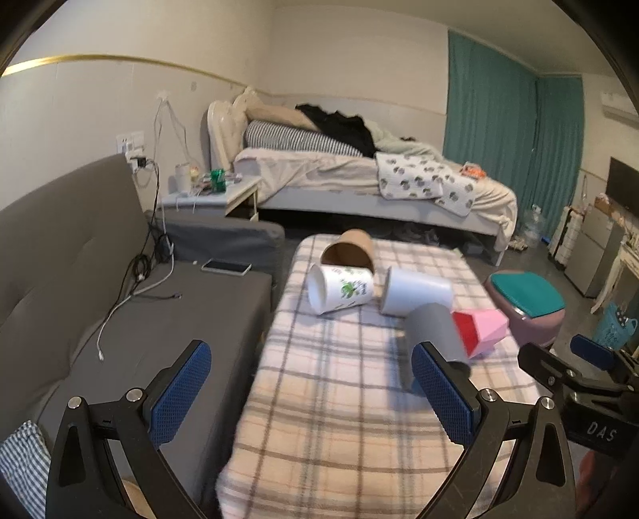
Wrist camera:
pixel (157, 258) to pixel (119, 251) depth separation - 19.1 cm
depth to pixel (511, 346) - 28.5 cm
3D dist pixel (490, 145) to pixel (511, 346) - 335.6 cm
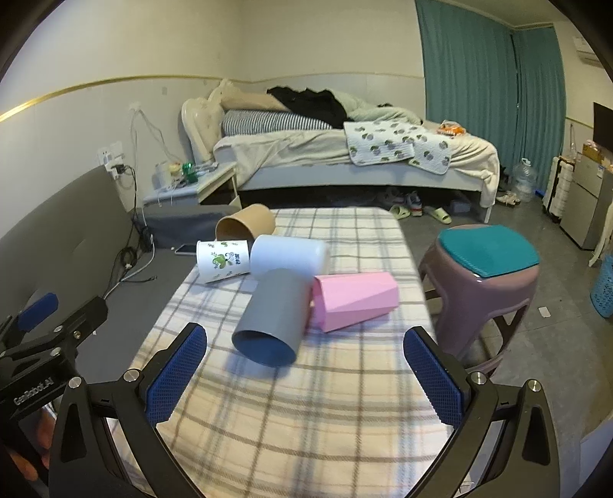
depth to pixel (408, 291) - 31.9 cm
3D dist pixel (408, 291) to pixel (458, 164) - 134.9 cm
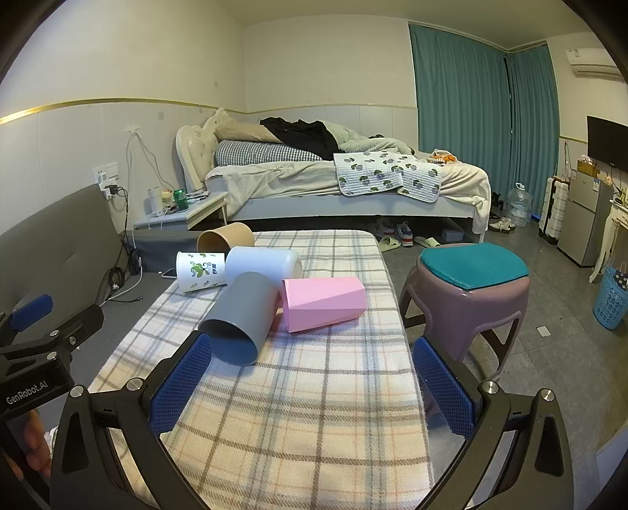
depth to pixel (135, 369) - 22.5 cm
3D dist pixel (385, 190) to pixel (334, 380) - 135.4 cm
